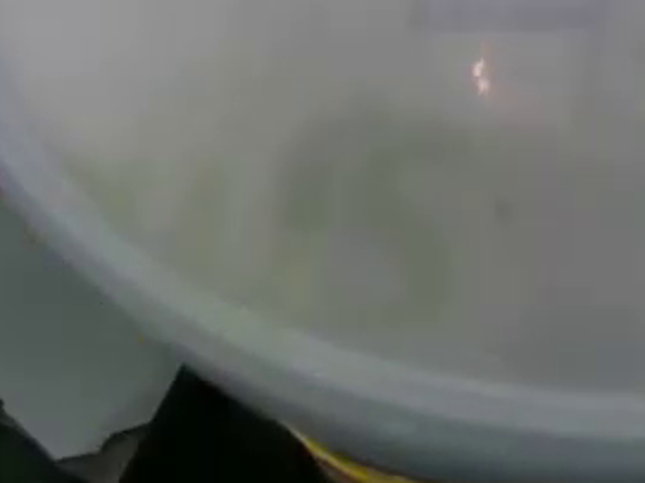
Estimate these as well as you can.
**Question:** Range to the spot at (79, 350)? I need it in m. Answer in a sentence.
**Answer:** The spot at (79, 350) sits about 1.105 m away.

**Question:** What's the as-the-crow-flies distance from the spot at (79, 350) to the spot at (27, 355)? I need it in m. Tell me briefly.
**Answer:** roughly 0.085 m

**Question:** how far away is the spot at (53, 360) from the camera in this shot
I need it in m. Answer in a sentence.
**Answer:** I'd say 1.115 m.

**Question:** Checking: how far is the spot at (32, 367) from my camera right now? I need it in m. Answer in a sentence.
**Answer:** It's about 1.126 m away.

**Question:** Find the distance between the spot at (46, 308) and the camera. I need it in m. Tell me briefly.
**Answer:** Close to 1.153 m.

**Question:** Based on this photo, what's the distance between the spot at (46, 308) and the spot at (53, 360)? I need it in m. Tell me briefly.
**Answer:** About 0.082 m, straight-line.

